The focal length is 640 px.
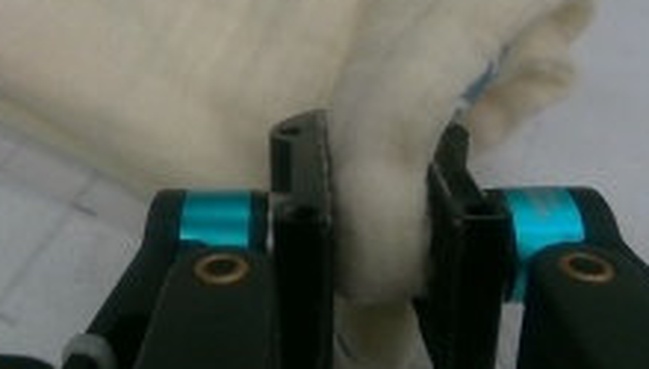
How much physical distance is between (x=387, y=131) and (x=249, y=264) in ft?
0.10

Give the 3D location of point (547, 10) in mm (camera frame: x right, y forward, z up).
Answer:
(36, 103, 28)

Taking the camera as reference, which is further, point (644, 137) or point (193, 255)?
point (644, 137)

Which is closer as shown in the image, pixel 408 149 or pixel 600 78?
pixel 408 149

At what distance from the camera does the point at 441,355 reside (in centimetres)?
8.3

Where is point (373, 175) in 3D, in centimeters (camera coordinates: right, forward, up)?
(0.6, 8.7, 0.1)

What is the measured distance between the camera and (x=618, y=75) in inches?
5.29

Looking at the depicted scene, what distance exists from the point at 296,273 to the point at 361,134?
0.03 meters

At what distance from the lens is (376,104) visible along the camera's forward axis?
3.60 inches

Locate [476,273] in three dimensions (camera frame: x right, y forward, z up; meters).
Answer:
(0.018, 0.076, -0.010)

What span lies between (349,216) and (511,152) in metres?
0.04

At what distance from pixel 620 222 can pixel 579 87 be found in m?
0.03

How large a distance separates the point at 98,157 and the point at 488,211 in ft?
0.23

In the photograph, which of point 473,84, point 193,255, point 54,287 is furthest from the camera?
point 54,287

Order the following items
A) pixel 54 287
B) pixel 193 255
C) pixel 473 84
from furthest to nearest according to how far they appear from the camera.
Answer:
1. pixel 54 287
2. pixel 473 84
3. pixel 193 255

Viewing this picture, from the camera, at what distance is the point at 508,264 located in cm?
7.7

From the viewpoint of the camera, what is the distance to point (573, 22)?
0.441ft

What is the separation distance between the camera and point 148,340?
0.06m

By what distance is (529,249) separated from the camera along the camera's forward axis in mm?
77

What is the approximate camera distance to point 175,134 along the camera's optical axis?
0.11 m

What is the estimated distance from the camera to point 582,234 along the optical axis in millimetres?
78

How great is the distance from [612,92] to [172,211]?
0.10 meters

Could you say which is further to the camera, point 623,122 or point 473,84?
point 623,122
